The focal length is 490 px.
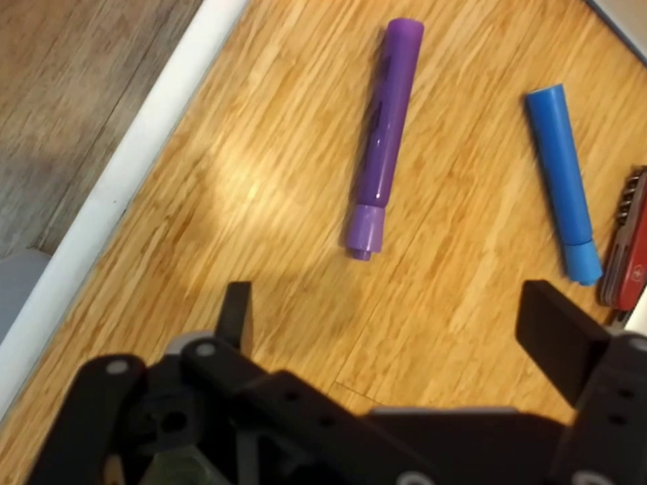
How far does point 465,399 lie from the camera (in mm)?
300

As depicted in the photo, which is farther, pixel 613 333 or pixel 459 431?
pixel 613 333

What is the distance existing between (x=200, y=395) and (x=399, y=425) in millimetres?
44

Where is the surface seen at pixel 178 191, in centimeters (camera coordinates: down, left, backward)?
(-2.5, 7.0, -23.5)

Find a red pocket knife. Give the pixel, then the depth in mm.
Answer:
(642, 236), 319 mm

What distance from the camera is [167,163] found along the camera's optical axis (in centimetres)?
23.1

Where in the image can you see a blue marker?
[562, 176]

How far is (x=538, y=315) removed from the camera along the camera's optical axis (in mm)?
151

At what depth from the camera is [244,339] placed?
131 mm

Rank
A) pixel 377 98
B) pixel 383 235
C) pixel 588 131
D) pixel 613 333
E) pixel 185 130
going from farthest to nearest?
pixel 588 131
pixel 383 235
pixel 377 98
pixel 185 130
pixel 613 333

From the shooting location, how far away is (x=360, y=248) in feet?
0.833

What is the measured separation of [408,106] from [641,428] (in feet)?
0.696

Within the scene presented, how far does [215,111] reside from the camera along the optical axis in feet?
0.774

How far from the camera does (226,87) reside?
237 millimetres

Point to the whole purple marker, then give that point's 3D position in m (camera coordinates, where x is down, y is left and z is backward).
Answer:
(387, 127), at (-0.057, -0.031, -0.250)

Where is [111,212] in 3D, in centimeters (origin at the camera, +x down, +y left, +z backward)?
(-1.4, 10.2, -23.3)

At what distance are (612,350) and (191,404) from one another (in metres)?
0.097

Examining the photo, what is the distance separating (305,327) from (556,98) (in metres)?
0.186

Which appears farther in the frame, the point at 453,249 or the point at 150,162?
the point at 453,249

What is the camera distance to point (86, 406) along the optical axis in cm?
9.3
